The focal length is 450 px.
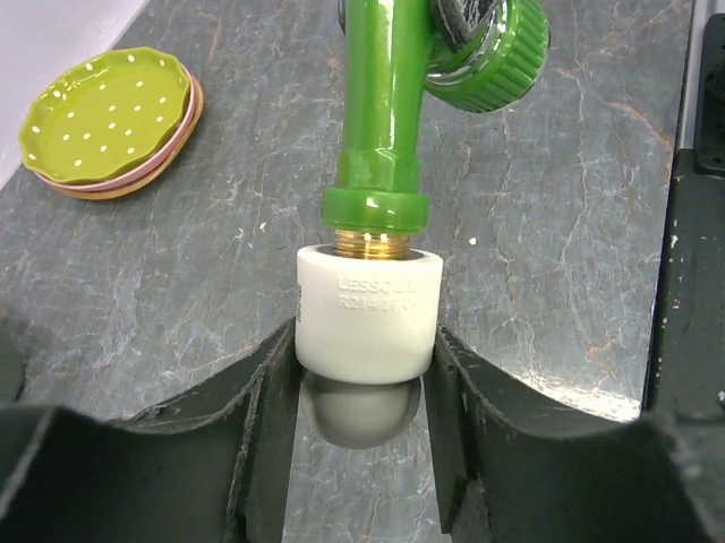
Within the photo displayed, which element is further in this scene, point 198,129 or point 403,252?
point 198,129

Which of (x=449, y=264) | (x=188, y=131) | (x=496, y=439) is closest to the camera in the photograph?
(x=496, y=439)

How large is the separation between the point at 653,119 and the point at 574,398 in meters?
0.282

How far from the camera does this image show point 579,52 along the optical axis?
46.8 cm

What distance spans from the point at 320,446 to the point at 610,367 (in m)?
0.228

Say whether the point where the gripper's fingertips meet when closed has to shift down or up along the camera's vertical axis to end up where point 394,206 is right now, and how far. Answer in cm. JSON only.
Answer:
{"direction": "up", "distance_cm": 3.4}

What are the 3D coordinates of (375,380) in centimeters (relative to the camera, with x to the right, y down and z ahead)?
(0.2, 2.7, 11.0)

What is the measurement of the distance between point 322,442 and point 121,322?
22.9 centimetres

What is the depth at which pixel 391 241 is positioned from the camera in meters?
0.108

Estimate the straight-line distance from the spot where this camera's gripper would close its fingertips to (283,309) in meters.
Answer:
0.259

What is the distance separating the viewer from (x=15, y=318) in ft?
1.452

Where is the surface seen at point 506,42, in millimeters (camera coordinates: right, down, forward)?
(38, -64, 123)

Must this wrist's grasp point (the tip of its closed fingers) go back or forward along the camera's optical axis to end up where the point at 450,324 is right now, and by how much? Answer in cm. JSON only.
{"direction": "forward", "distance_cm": 21.7}

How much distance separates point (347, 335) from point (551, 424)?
0.051 metres

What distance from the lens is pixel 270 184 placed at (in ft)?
1.512

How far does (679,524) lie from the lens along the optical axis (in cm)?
3.5

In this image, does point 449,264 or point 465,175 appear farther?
point 465,175

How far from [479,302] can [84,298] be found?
38.2cm

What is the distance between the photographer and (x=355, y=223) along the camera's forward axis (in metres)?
0.105

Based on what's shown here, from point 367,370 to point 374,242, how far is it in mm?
31

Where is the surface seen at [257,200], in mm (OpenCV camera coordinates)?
(-114, -74, 455)

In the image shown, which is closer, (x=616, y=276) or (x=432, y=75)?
(x=432, y=75)

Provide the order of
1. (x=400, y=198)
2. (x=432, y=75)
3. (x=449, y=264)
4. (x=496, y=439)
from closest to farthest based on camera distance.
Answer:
(x=496, y=439), (x=400, y=198), (x=432, y=75), (x=449, y=264)

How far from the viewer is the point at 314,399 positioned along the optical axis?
119mm

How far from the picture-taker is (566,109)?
0.439 metres

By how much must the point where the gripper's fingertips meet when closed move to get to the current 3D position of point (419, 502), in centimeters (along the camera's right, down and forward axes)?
(3.8, 14.5, 16.5)

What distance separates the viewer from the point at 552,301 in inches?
14.17
